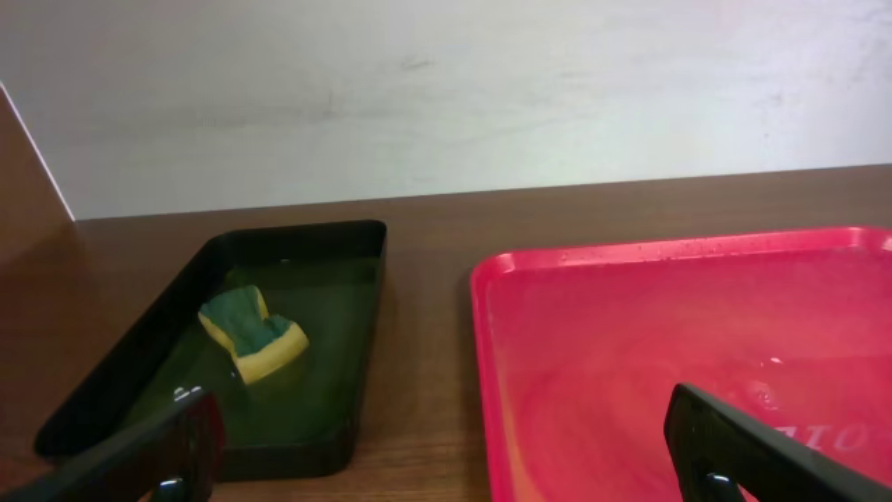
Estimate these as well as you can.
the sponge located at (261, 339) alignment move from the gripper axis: Left 14.0 centimetres / down 13.7 centimetres.
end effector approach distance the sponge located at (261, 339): 20.6 centimetres.
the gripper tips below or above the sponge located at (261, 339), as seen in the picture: Below.
